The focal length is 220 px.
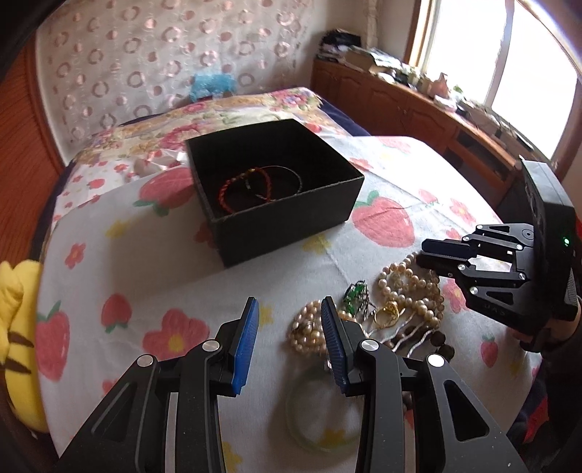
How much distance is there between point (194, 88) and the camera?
138.5cm

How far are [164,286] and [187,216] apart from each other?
77 mm

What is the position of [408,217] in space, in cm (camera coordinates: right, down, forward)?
(13.7, -3.6, 23.4)

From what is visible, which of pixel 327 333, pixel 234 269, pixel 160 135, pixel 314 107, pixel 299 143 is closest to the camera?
pixel 327 333

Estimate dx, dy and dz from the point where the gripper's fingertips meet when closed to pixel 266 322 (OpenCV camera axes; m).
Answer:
(-0.017, 0.019, 0.024)

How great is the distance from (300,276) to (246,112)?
3.630 ft

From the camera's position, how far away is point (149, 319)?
0.142 meters

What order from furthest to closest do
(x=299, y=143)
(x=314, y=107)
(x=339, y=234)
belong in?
(x=314, y=107) → (x=299, y=143) → (x=339, y=234)

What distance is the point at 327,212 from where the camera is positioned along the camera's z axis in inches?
7.29

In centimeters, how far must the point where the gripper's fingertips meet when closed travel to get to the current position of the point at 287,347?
3.8

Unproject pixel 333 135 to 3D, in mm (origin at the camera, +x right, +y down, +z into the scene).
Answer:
(143, -376, 678)

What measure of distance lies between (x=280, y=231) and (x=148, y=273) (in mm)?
120

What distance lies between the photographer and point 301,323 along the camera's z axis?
0.496 ft

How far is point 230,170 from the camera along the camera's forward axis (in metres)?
0.233

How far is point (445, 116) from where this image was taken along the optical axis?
88.7 centimetres

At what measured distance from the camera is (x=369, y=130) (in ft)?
4.817

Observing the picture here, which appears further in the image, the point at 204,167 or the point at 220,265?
the point at 204,167

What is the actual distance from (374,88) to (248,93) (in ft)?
3.556

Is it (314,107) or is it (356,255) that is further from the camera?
(314,107)

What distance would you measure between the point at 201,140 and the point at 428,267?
25.5cm

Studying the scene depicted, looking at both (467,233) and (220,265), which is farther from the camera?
(467,233)

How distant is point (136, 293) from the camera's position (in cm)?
15.3

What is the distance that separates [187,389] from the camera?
5.3cm

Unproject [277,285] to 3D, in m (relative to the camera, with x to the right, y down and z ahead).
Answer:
(-0.010, 0.029, 0.172)

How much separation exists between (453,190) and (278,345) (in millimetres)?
354

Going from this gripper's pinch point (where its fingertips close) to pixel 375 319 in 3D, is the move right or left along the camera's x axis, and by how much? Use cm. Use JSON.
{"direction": "right", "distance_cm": 6.6}

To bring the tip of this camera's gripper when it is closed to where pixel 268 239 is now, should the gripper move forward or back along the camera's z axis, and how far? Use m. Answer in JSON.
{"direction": "forward", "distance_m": 0.043}
